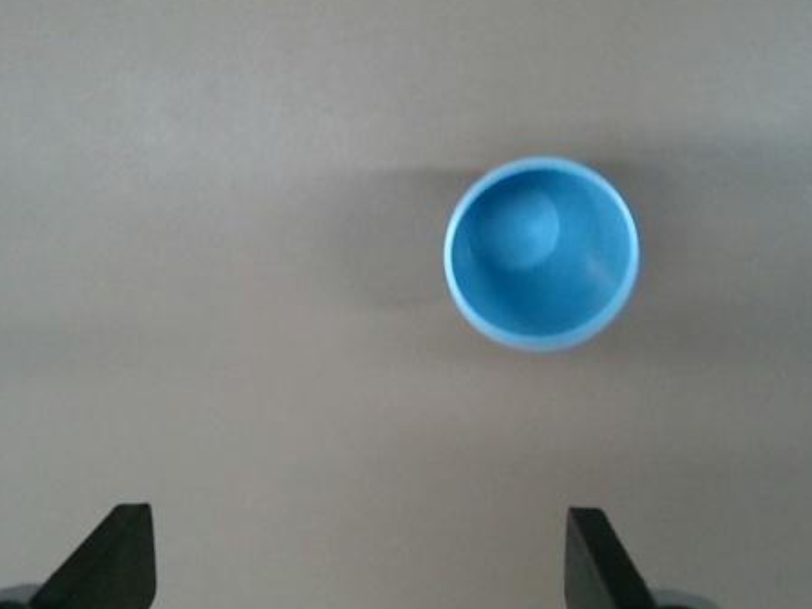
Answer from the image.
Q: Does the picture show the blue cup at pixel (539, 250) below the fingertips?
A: no
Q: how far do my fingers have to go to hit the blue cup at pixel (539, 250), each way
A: right: 8.2 centimeters, up: 6.2 centimeters, forward: 21.4 centimeters
